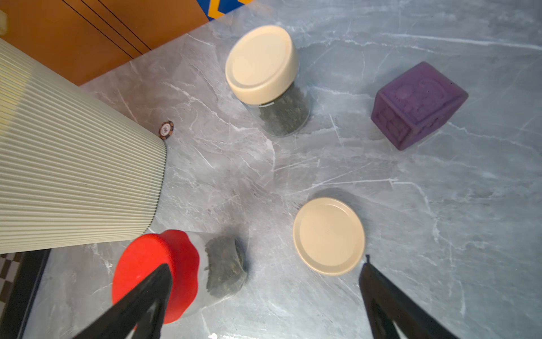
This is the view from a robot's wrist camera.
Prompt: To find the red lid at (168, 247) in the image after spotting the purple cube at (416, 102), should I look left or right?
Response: Left.

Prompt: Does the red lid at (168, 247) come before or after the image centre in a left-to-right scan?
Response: Before.

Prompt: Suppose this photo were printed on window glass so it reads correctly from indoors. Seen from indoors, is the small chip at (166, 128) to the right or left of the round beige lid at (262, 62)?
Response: Left.

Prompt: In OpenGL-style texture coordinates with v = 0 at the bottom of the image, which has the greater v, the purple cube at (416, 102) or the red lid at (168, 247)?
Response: The purple cube.

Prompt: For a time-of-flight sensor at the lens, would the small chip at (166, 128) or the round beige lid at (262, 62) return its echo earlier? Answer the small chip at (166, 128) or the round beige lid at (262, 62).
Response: The round beige lid.

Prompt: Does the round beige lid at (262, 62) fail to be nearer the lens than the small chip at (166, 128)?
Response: No.

